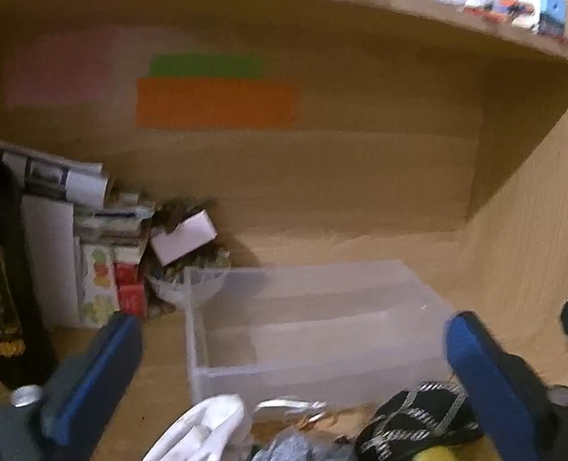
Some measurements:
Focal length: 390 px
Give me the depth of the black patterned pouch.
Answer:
10.4 in
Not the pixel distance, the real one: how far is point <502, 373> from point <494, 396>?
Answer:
0.3 in
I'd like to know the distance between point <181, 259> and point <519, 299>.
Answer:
19.0 in
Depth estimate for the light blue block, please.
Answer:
not found
